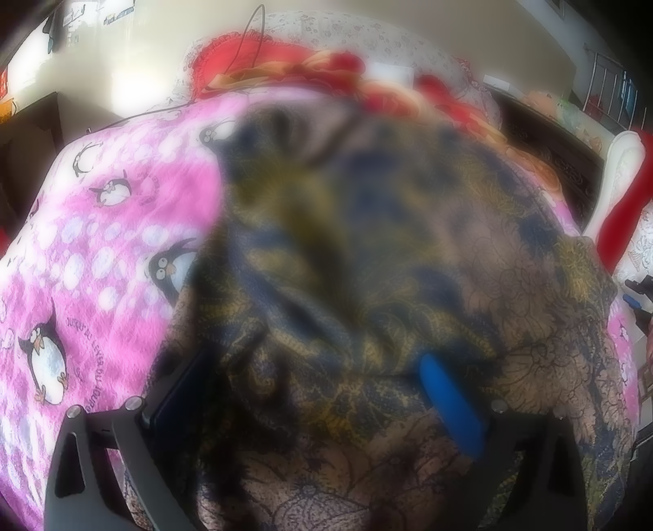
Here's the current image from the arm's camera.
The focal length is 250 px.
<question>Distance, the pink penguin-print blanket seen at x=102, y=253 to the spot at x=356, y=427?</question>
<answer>169mm</answer>
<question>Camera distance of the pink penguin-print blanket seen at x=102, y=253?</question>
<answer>112mm</answer>
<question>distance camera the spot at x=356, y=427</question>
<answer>89mm</answer>
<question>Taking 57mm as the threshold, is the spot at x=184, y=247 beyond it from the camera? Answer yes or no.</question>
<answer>yes</answer>
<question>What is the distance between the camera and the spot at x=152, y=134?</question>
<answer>179mm</answer>
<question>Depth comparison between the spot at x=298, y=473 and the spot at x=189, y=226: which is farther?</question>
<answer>the spot at x=189, y=226</answer>
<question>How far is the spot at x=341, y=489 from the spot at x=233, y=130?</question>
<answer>241mm</answer>
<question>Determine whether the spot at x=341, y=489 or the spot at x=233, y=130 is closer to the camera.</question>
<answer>the spot at x=341, y=489</answer>
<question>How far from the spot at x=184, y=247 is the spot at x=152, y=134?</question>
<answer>157mm</answer>
